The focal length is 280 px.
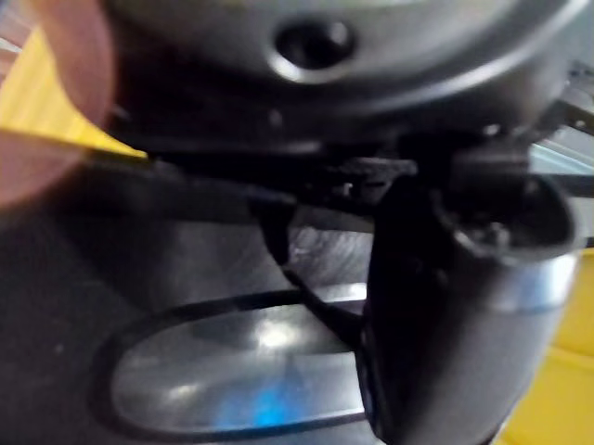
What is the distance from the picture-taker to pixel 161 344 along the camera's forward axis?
0.322 feet

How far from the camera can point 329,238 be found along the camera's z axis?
0.094m

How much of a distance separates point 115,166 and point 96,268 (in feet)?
0.107

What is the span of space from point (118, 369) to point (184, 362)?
0.021 metres

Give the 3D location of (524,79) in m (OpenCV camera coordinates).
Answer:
(0.037, -0.027, 0.047)

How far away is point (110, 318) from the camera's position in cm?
8.8

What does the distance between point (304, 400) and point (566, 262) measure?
105 millimetres

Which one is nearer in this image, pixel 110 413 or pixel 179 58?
pixel 179 58

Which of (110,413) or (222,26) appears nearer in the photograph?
(222,26)

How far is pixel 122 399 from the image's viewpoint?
9.7 cm

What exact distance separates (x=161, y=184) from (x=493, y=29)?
7.7 centimetres

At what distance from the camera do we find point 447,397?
0.192 feet

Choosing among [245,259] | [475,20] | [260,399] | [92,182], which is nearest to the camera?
[475,20]

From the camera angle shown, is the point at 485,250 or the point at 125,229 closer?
the point at 485,250

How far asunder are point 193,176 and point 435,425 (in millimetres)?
85

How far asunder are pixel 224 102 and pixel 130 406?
0.357 feet

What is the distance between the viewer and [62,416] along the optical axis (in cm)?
9.0

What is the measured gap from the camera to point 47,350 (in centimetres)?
8.3

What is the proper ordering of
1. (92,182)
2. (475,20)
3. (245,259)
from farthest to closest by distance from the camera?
(245,259), (92,182), (475,20)

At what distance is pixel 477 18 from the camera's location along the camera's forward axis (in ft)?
0.133

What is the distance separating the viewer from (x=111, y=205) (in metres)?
0.075

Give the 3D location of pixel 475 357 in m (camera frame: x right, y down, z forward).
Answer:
(0.031, 0.023, 0.052)

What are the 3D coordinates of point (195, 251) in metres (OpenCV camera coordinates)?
(-0.036, 0.004, 0.087)
